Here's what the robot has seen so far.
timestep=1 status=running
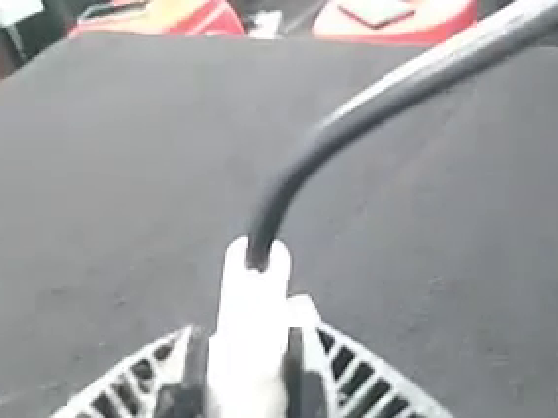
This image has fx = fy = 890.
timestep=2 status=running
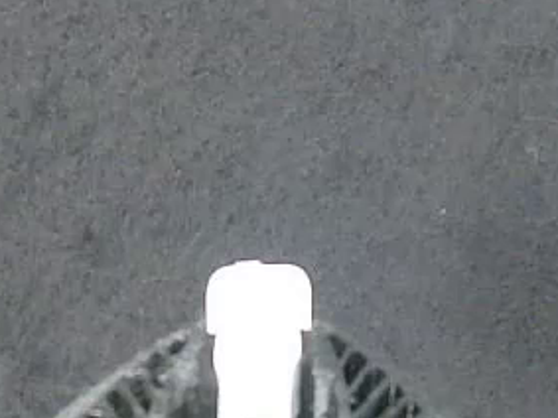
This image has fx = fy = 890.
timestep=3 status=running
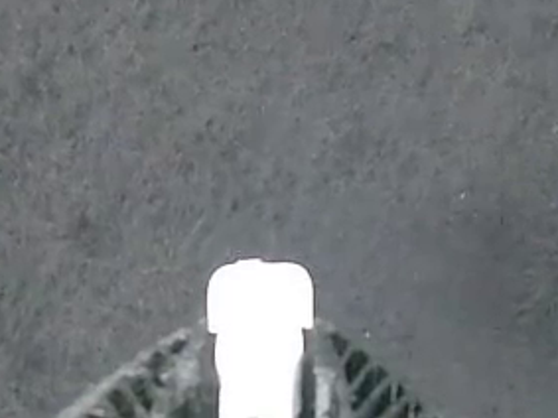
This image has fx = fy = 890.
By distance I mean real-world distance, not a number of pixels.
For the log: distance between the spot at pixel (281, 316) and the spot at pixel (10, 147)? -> About 101 mm.
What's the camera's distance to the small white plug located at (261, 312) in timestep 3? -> About 126 mm.
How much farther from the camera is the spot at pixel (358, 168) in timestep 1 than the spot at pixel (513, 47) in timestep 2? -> 257 mm.
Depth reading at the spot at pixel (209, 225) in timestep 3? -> About 203 mm.
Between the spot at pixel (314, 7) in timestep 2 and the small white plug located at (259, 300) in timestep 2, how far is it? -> About 111 mm.
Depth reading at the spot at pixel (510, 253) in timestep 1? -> About 371 mm.
